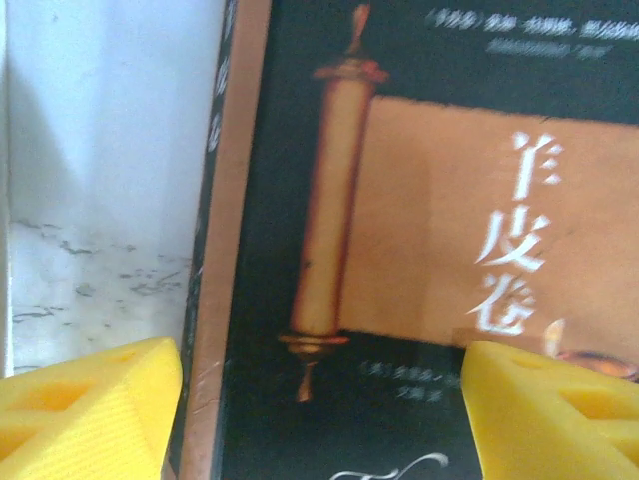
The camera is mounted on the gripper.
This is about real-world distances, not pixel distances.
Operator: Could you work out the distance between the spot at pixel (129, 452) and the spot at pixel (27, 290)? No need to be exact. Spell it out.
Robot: forty-five millimetres
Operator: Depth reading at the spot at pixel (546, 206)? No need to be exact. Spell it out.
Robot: ninety millimetres
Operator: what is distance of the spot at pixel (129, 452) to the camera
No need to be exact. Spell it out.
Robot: seventy-two millimetres
